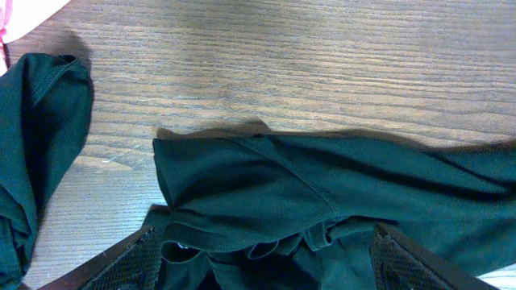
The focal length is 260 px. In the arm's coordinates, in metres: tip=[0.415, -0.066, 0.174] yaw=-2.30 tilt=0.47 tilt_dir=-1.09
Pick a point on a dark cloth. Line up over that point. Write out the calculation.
Dark cloth: pixel (45, 85)
Spot straight below the gripper: (229, 178)
Error right in the picture: about -0.143 m
Error up in the picture: about 0.076 m
Picture right, in the arm's axes = (cos(yaw), sin(yaw)) = (cos(-2.30), sin(-2.30)) = (-0.666, -0.746)
Picture up, in the arm's axes = (-sin(yaw), cos(yaw)) = (0.746, -0.666)
Move = error right * picture right + error up * picture up = -0.143 * (-0.666, -0.746) + 0.076 * (0.746, -0.666) = (0.152, 0.056) m
Goal = tip + move = (0.415, -0.066) + (0.152, 0.056) = (0.567, -0.010) m
Length of the move = sqrt(0.152^2 + 0.056^2) = 0.162 m
Already lined up (within 0.02 m)? 0.162 >= 0.02, so no
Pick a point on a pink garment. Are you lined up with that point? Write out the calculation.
Pink garment: pixel (24, 13)
Spot straight below the gripper: (229, 178)
Error right in the picture: about -0.181 m
Error up in the picture: about 0.147 m
Picture right, in the arm's axes = (cos(yaw), sin(yaw)) = (cos(-2.30), sin(-2.30)) = (-0.666, -0.746)
Picture up, in the arm's axes = (-sin(yaw), cos(yaw)) = (0.746, -0.666)
Move = error right * picture right + error up * picture up = -0.181 * (-0.666, -0.746) + 0.147 * (0.746, -0.666) = (0.230, 0.037) m
Goal = tip + move = (0.415, -0.066) + (0.230, 0.037) = (0.645, -0.029) m
Length of the move = sqrt(0.230^2 + 0.037^2) = 0.233 m
Lined up (within 0.02 m)? 0.233 >= 0.02, so no
